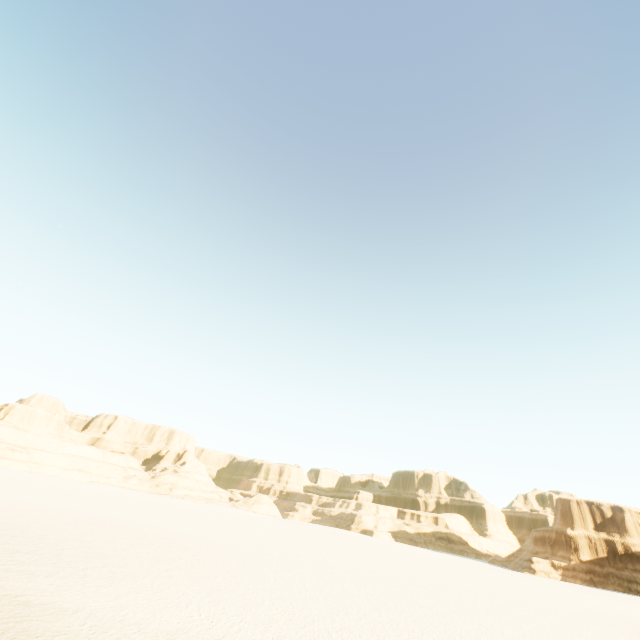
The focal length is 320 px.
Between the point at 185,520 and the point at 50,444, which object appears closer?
the point at 185,520

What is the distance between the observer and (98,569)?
13.7 meters

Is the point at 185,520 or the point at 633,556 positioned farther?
the point at 633,556

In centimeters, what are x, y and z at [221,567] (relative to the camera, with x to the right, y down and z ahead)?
(-570, 1433, 1853)

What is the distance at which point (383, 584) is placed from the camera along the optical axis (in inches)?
915

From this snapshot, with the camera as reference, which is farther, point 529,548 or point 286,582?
point 529,548

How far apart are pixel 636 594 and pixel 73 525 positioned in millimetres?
83494

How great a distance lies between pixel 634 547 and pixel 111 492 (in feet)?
325

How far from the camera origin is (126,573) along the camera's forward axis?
548 inches

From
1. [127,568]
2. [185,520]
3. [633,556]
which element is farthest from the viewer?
[633,556]

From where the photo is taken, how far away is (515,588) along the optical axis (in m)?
37.0

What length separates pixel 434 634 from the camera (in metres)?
13.9

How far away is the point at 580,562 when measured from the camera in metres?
60.1

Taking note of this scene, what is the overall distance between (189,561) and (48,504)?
70.9 feet

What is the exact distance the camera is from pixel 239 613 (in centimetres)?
1184

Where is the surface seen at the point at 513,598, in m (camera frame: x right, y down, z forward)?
(17.54, 25.24, 29.00)

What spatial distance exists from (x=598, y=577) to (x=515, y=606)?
53.6 metres

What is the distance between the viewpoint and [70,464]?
7888 cm

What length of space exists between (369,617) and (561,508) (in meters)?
76.1

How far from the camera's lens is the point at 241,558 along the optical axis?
22.4 meters

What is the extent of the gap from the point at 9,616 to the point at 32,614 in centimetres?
52

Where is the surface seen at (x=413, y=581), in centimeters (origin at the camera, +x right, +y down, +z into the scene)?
(799, 2236, 2736)

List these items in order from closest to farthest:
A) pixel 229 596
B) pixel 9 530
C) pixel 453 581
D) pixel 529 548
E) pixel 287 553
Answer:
1. pixel 229 596
2. pixel 9 530
3. pixel 287 553
4. pixel 453 581
5. pixel 529 548
